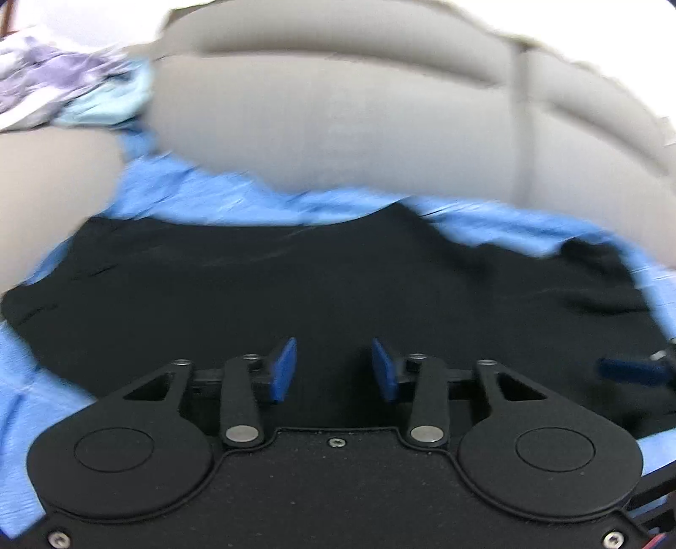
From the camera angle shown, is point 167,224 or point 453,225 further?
point 453,225

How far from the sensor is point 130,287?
205 mm

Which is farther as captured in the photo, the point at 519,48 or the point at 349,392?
the point at 519,48

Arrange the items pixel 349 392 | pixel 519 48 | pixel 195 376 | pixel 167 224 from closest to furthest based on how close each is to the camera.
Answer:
pixel 195 376, pixel 349 392, pixel 167 224, pixel 519 48

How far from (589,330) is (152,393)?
0.29m

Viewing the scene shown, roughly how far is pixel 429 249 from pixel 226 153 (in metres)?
0.33

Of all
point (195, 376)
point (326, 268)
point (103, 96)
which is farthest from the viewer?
point (103, 96)

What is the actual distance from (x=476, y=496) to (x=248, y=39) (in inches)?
22.95

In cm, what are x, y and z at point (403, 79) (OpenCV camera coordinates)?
(9.8, -29.6, 42.1)

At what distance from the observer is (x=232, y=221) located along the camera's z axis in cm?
34.3

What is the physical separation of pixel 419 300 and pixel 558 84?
587mm

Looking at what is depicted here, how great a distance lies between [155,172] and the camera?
38.1 cm

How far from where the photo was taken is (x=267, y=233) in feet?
0.95

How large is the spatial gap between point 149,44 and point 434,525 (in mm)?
794

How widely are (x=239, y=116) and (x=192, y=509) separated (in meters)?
0.48

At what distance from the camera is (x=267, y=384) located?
0.317 ft

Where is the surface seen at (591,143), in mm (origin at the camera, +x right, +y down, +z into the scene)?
(518, -258, 455)

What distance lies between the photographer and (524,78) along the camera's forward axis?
0.46 meters

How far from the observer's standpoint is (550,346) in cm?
18.7

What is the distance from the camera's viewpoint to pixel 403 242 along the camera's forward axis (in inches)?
11.30

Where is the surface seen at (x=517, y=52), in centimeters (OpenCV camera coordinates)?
(34.9, -42.5, 43.7)

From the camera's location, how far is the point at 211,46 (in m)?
0.41
